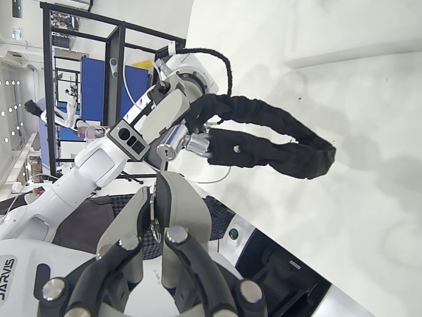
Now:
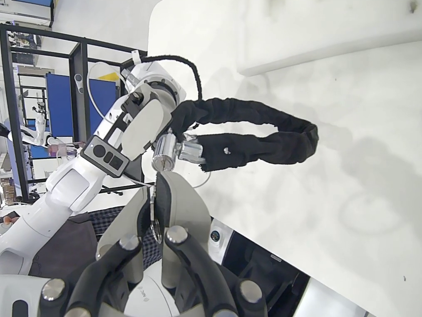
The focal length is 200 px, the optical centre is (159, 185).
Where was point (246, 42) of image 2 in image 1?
[294, 32]
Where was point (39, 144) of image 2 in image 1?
[68, 126]
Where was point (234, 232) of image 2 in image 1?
[255, 231]
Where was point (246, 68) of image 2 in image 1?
[292, 59]
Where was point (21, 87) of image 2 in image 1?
[57, 70]
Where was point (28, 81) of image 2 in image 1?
[64, 64]
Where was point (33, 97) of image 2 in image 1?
[67, 80]
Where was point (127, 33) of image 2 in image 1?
[167, 20]
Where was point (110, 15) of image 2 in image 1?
[149, 2]
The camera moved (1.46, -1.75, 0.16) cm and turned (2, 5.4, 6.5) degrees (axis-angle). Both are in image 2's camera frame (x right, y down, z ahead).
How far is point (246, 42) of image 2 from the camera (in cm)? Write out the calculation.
In image 1: (294, 32)
Lens distortion: too large to triangulate
Depth by eye ≈ 37.4 cm
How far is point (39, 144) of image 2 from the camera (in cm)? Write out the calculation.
In image 1: (68, 126)
Lens distortion: small
Without the rotation = (68, 126) rotated by (-2, -5.4, -6.5) degrees = (39, 143)
Disparity in y = 143 - 144 = -1 px, too small to triangulate
Depth by eye ≈ 241.8 cm
